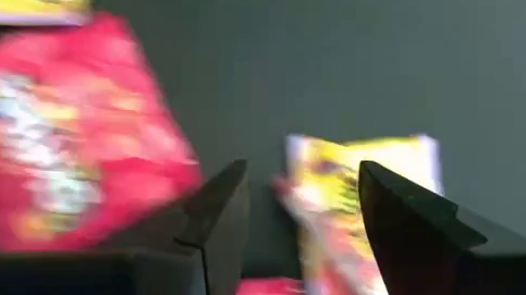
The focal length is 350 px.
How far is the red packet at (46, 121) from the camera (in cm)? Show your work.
Actual size ~ 9.0 cm
Edges: (3, 36), (106, 237)
Size in pixels = sqrt((106 - 3)**2 + (237 - 36)**2) = 226 px
Distance from the camera = focal length * actual size / size in pixels = 350 * 9.0 / 226 = 13.9 cm
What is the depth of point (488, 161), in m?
0.20
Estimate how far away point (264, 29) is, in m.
0.18
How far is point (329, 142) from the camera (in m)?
0.17
